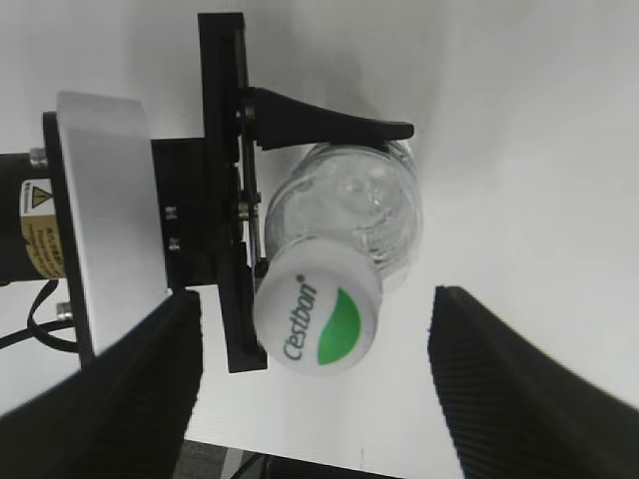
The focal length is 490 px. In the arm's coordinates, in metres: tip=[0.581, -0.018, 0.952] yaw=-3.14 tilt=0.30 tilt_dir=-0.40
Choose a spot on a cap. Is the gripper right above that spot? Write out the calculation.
Cap: pixel (317, 317)
Spot straight below the gripper: (321, 317)
Gap right in the image ≈ -0.001 m
Gap up in the image ≈ -0.001 m
Image right, in the arm's axes = (cos(yaw), sin(yaw)) = (cos(-3.14), sin(-3.14)) = (-1.000, -0.002)
Image up, in the arm's axes = (-sin(yaw), cos(yaw)) = (0.002, -1.000)
Move = gap right * image right + gap up * image up = -0.001 * (-1.000, -0.002) + (-0.001) * (0.002, -1.000) = (0.001, 0.001) m
Target = tip + move = (0.581, -0.018) + (0.001, 0.001) = (0.582, -0.017) m
Length of the move = sqrt(0.001^2 + 0.001^2) = 0.001 m
Lined up (within 0.02 m)? 0.001 < 0.02, so yes
